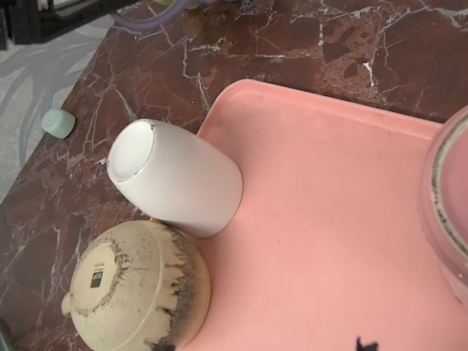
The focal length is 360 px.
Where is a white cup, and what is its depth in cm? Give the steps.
Position in the image: (172, 174)
Edge pixels: (112, 145), (237, 207)
Span in the image = √((237 − 112)² + (207 − 145)²) = 140 px
True span ≈ 11.8 cm
Depth = focal length × true span / span in the image = 360 × 11.8 / 140 = 30.3 cm
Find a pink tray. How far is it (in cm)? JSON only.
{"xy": [322, 262], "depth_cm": 27.5}
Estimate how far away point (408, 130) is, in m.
0.281
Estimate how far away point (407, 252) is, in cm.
24.8
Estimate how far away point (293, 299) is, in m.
0.275
